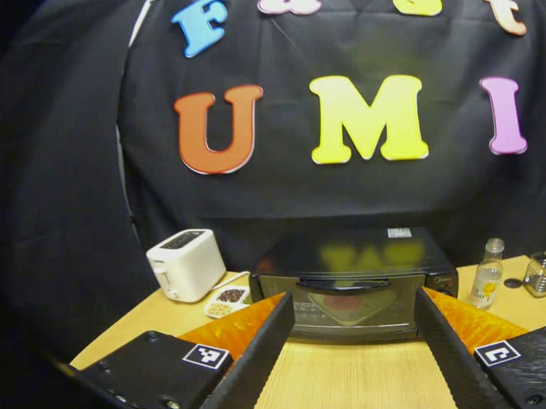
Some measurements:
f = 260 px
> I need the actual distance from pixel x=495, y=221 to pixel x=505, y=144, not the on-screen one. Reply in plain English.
The actual distance between pixel x=495, y=221 and pixel x=505, y=144 is close to 287 millimeters.
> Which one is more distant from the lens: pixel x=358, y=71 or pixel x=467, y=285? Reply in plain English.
Between pixel x=358, y=71 and pixel x=467, y=285, the greater distance from the camera belongs to pixel x=358, y=71.
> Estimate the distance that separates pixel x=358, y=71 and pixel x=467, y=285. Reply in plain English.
Taking depth into account, pixel x=358, y=71 and pixel x=467, y=285 are 754 millimeters apart.
